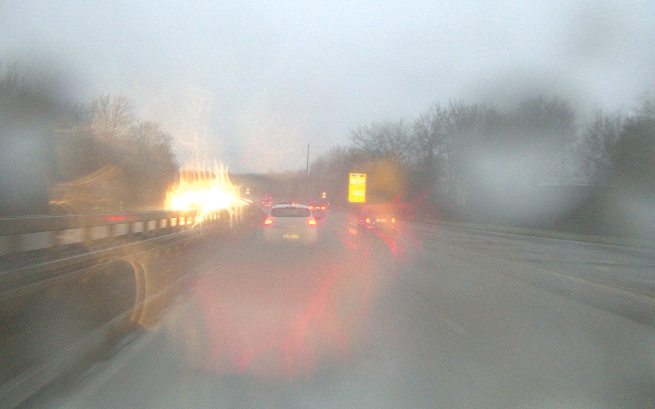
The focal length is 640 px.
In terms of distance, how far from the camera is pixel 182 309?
30.4 feet

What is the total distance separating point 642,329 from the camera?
323 inches

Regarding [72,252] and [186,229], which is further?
[186,229]

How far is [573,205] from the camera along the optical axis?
1730 inches

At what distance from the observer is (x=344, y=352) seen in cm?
687

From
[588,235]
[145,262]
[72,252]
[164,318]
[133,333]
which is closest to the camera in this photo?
[133,333]

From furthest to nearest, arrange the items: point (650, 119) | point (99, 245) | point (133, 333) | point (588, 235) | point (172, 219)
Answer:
point (650, 119)
point (588, 235)
point (172, 219)
point (99, 245)
point (133, 333)

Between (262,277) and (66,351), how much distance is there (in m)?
12.3

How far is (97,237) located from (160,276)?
2.06 m

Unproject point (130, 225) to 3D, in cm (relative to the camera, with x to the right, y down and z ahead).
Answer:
(-405, 41, 1313)

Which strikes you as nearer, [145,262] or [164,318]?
[164,318]

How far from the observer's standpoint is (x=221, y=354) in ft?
21.3

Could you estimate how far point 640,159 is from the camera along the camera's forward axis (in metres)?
36.7

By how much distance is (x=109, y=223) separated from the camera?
35.1ft

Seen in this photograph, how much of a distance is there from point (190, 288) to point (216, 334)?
3975 mm

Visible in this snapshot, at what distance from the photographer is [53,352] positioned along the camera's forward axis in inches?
243

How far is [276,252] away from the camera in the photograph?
18481 millimetres

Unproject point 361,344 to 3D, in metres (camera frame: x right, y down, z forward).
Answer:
(0.37, 1.47, 7.09)

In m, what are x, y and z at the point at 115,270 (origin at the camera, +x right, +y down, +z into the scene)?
(-3.91, 1.16, 11.78)

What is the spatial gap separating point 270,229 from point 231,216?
1492 centimetres

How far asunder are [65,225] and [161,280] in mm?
3418

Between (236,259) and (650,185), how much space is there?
27.4 m
